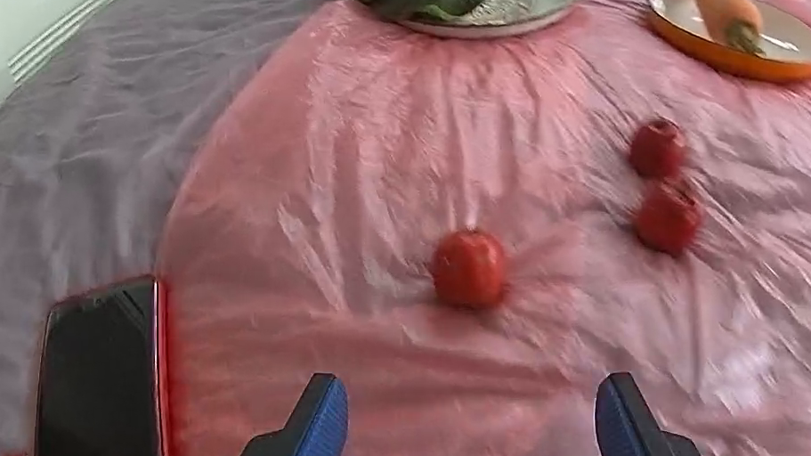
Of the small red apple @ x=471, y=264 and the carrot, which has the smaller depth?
small red apple

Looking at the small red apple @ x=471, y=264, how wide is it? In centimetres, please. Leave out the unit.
3.0

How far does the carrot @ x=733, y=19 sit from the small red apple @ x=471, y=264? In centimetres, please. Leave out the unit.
32.6

